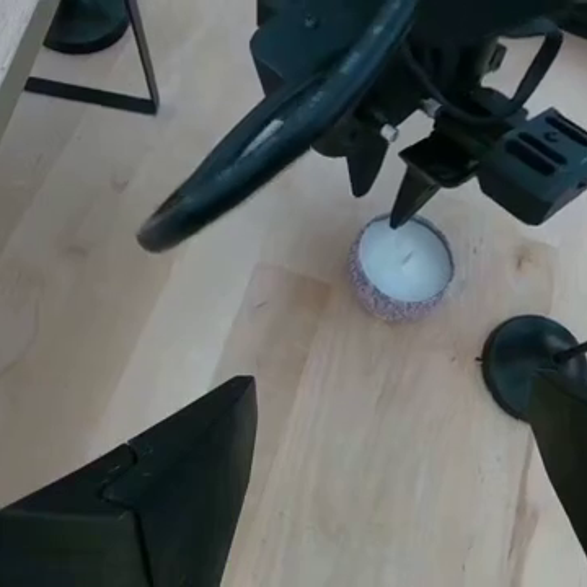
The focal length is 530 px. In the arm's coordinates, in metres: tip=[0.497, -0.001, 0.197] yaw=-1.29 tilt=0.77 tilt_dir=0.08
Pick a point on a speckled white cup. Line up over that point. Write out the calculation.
Speckled white cup: pixel (398, 310)
Where the gripper would land: (293, 472)
Error right in the image ≈ 0.055 m
Error up in the image ≈ 0.088 m
Image right, in the arm's axes = (cos(yaw), sin(yaw)) = (cos(-1.29), sin(-1.29)) = (0.277, -0.961)
Image up, in the arm's axes = (-sin(yaw), cos(yaw)) = (0.961, 0.277)
Move = error right × image right + error up × image up = 0.055 × (0.277, -0.961) + 0.088 × (0.961, 0.277) = (0.100, -0.028) m
New position = tip + move = (0.497, -0.001) + (0.100, -0.028) = (0.597, -0.029) m
Length of the move = √(0.100² + (-0.028)²) = 0.104 m
Already lined up (within 0.02 m)? 0.104 ≥ 0.02, so no
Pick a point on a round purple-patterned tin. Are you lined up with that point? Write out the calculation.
Round purple-patterned tin: pixel (403, 266)
Where the gripper would land: (293, 472)
Error right in the image ≈ 0.056 m
Error up in the image ≈ 0.110 m
Image right, in the arm's axes = (cos(yaw), sin(yaw)) = (cos(-1.29), sin(-1.29)) = (0.277, -0.961)
Image up, in the arm's axes = (-sin(yaw), cos(yaw)) = (0.961, 0.277)
Move = error right × image right + error up × image up = 0.056 × (0.277, -0.961) + 0.110 × (0.961, 0.277) = (0.121, -0.023) m
New position = tip + move = (0.497, -0.001) + (0.121, -0.023) = (0.618, -0.024) m
Length of the move = √(0.121² + (-0.023)²) = 0.123 m
Lined up (within 0.02 m)? 0.123 ≥ 0.02, so no
